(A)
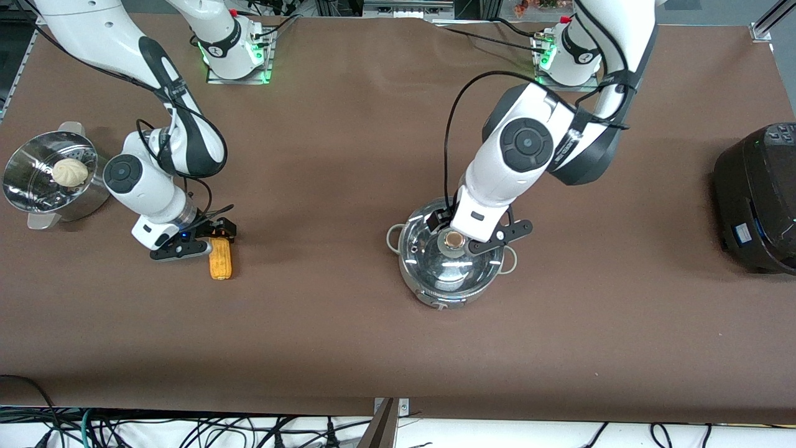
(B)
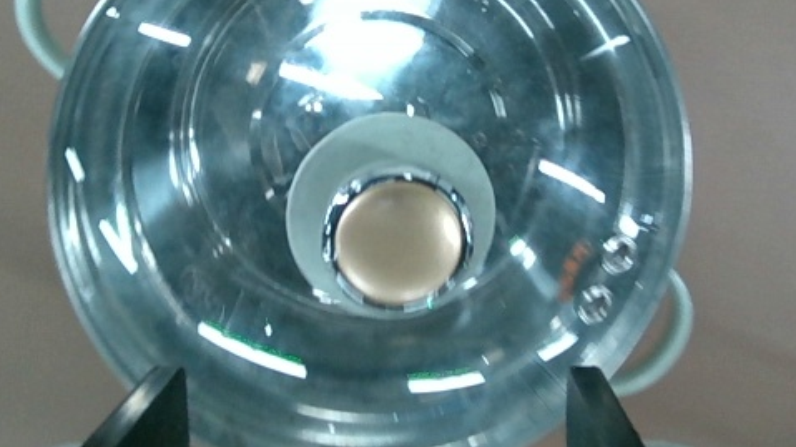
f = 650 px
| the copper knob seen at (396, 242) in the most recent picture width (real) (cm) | 3.9 |
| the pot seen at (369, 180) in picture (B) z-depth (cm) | 19.3 |
